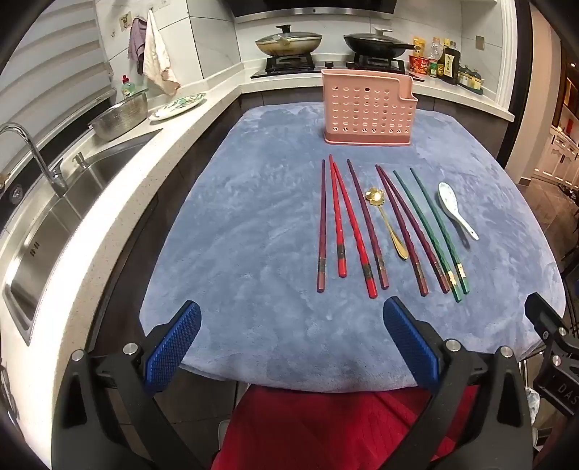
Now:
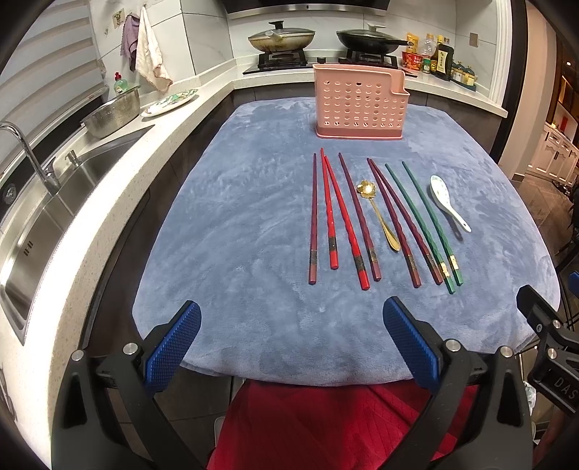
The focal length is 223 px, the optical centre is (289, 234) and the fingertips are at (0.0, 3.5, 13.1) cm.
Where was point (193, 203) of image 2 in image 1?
[202, 209]
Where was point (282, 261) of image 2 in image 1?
[290, 269]
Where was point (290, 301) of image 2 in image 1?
[297, 308]
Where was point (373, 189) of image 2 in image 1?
[382, 197]
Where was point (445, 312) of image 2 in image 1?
[451, 320]
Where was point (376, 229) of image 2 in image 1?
[385, 236]
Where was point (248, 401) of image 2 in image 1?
[253, 406]
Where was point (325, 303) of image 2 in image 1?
[333, 310]
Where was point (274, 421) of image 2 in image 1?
[279, 426]
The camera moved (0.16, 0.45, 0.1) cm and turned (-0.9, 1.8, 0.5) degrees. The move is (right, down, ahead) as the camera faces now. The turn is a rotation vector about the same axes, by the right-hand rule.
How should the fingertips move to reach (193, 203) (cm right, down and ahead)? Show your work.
Same point in image 1: (202, 209)
Lens distortion: small
With the camera's turn undone = (202, 209) rotated by (0.9, -1.8, -0.5) degrees = (193, 206)
Parallax in y = 206 - 203 = 3 px, too small to triangulate
Depth by eye ≈ 32.8 cm
Right of the camera ≈ -15.2 cm
Down from the camera ≈ -4.9 cm
From the fingertips = (right, down, depth) - fingertips = (-15.2, -4.9, 32.8) - (0.0, 3.5, 13.1) = (-15.2, -8.4, 19.7) cm
Between the fingers? no
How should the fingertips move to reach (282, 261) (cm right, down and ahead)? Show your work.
Same point in image 1: (290, 269)
Lens distortion: small
With the camera's turn undone = (290, 269) rotated by (0.9, -1.8, -0.5) degrees = (283, 265)
Parallax in y = 265 - 261 = 4 px, too small to triangulate
Depth by eye ≈ 25.0 cm
Right of the camera = (x - centre x) × depth / focal length = (282 - 289) × 25.0 / 223 = -0.8 cm
Down from the camera = (y - centre y) × depth / focal length = (261 - 234) × 25.0 / 223 = 3.0 cm
From the fingertips = (right, down, depth) - fingertips = (-0.8, 3.0, 25.0) - (0.0, 3.5, 13.1) = (-0.8, -0.5, 11.9) cm
Between the fingers? no
